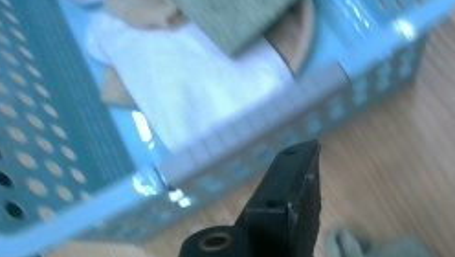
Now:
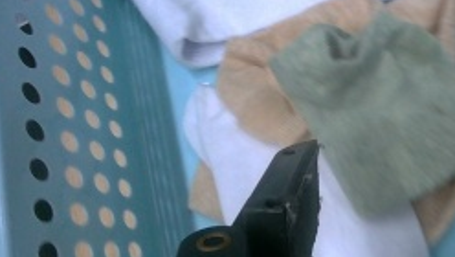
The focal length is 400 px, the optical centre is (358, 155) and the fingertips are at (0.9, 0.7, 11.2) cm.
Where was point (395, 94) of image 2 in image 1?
out of view
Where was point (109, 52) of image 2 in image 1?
[16, 19]
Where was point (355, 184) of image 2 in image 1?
[216, 28]
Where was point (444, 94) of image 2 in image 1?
out of view
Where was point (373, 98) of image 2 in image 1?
out of view
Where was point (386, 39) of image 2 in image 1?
out of view
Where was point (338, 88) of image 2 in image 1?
out of view
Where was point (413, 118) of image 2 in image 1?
out of view
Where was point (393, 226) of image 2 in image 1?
[255, 59]
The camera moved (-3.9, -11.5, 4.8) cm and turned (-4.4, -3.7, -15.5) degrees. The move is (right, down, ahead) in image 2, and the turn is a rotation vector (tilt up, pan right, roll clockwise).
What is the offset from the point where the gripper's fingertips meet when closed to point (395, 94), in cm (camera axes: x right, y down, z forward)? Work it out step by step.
In image 1: out of view, so can't triangulate
Depth ~ 17.0 cm
Right of the camera = (x - centre x) * depth / focal length = (395 - 358) * 17.0 / 400 = 1.6 cm
Down from the camera = (y - centre y) * depth / focal length = (94 - 155) * 17.0 / 400 = -2.6 cm
Offset = (right, down, depth) - fingertips = (1.6, -2.6, 17.0) - (0.9, 0.7, 11.2) = (0.7, -3.3, 5.8) cm
Between the fingers? no
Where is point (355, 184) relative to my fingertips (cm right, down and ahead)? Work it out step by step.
In image 1: (216, 28)
Lens distortion: small
Without the rotation = (216, 28) rotated by (4.4, 3.7, 15.5) degrees = (284, -35)
Shift in y = -35 - 184 = -219 px
Pixels from centre = -35 - 155 = -190 px
Depth = (focal length * move down - pixels from centre * move ahead) / shift = (400 * (-11.5) - (-190) * 4.8) / (-219) = (-4600 - (-912)) / (-219) = -3688 / (-219) = 16.8 cm
Right of the camera = (x - centre x) * depth / focal length = (355 - 358) * 16.8 / 400 = -0.1 cm
Down from the camera = (y - centre y) * depth / focal length = (184 - 155) * 16.8 / 400 = 1.2 cm
Offset = (right, down, depth) - fingertips = (-0.1, 1.2, 16.8) - (0.9, 0.7, 11.2) = (-1.0, 0.5, 5.6) cm
Between the fingers? no
